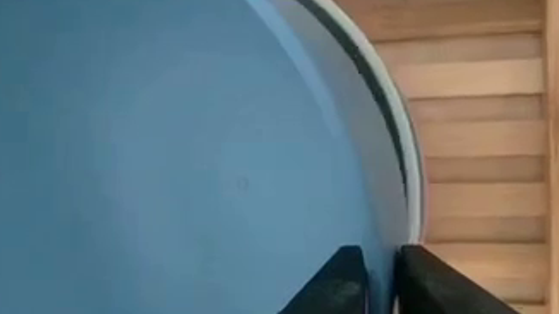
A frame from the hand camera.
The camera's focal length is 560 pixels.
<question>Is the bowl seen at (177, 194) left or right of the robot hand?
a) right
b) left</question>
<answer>b</answer>
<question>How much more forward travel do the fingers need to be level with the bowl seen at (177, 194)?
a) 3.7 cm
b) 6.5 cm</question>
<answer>b</answer>
